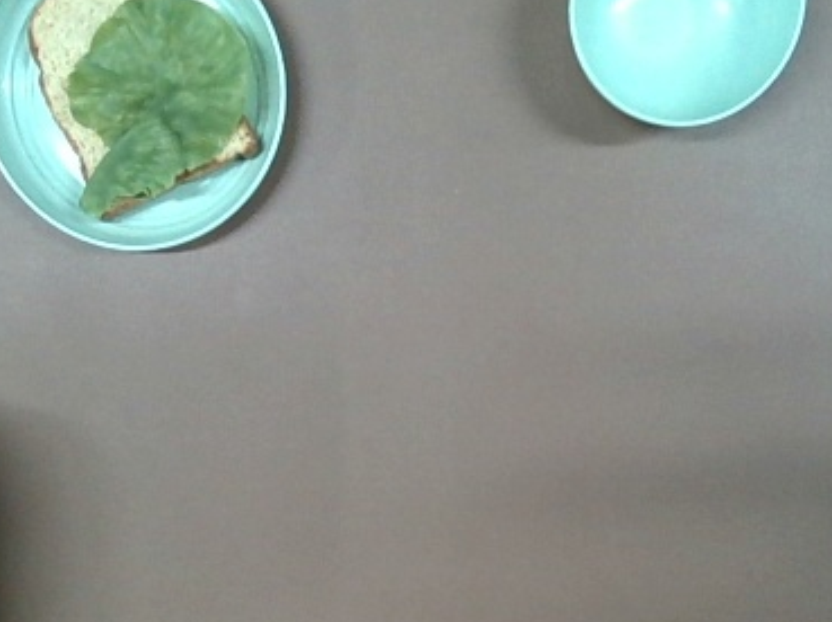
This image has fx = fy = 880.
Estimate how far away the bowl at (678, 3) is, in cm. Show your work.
Real span ≈ 13.6 cm
Edges: (569, 3), (806, 3)
Apparent span = 806 - 569 = 237 px
Distance from the camera = focal length * real span / apparent span = 880 * 13.6 / 237 = 50.5 cm
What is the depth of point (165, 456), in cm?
62.5
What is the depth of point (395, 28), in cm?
56.0
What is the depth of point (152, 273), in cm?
59.8
